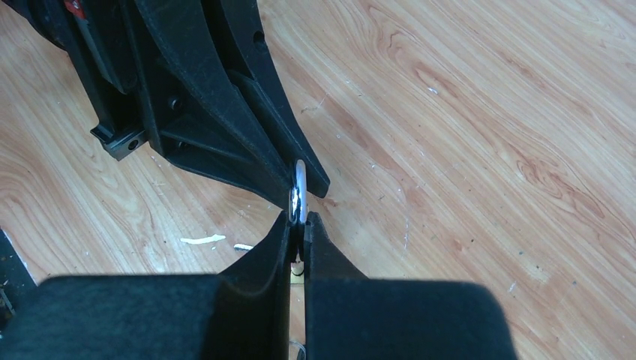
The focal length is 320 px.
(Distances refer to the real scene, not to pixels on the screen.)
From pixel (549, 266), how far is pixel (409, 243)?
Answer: 4.5in
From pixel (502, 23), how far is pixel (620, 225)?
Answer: 8.7in
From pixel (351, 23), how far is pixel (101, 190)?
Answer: 10.7in
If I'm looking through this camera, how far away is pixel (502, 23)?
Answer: 13.1in
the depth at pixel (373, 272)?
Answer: 9.8in
